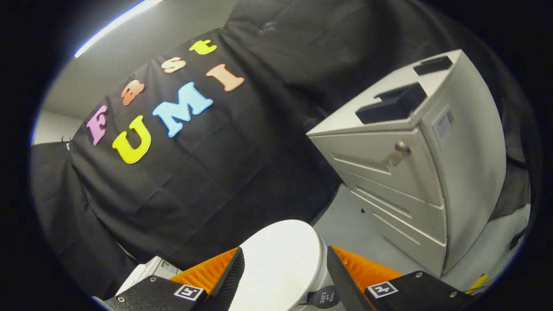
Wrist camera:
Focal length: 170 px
**Question:** Not the pixel distance, the real one: how far is the spot at (239, 65) from the pale floor at (346, 223)?
**Answer:** Around 141.0 centimetres.

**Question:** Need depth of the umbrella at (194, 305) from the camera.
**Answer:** I don't see any umbrella in this image.

**Question:** Would you say the grey drawer cabinet at (421, 175) sits under 6 centimetres away from the camera? Answer yes or no.
**Answer:** no

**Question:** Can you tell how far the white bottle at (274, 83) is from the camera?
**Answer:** I can't find the white bottle in this picture.

